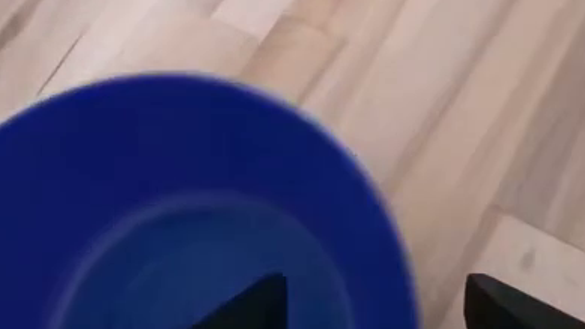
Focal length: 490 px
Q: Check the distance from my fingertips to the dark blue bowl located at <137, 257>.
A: About 6.8 cm straight-line.
